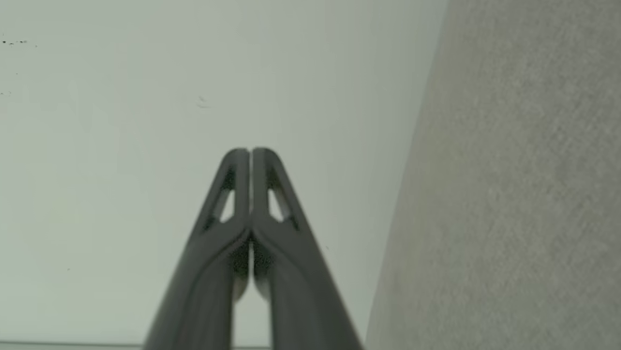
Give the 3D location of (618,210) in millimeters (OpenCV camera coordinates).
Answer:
(121, 14, 197)

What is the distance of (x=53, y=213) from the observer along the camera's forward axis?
30.27 inches

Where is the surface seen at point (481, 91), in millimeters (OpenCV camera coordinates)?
(108, -54, 305)

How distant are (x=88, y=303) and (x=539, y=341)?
923 millimetres

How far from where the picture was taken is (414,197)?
1.443ft

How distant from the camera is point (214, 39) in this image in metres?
0.578

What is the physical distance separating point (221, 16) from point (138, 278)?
22.63 inches

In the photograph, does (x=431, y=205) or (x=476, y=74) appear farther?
(x=431, y=205)

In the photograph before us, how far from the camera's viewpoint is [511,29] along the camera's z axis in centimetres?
26.8

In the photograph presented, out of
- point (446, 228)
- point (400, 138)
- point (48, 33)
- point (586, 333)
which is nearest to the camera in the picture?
point (586, 333)

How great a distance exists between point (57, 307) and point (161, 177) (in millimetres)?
474

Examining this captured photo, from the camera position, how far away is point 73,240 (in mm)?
815

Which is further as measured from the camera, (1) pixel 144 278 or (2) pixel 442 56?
(1) pixel 144 278

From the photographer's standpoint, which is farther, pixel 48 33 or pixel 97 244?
pixel 97 244

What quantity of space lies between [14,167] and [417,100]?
2.115 feet

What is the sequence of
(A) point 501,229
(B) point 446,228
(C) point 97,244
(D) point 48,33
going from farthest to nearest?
(C) point 97,244
(D) point 48,33
(B) point 446,228
(A) point 501,229

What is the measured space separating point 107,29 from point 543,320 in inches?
21.97

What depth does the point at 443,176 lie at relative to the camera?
0.370m

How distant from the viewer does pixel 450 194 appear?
355 mm

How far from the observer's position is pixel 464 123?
33.1 centimetres

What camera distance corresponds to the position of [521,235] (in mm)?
264

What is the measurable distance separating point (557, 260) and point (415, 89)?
43.8 centimetres

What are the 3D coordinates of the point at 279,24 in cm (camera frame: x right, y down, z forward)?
(-3.9, -19.2, 57.2)
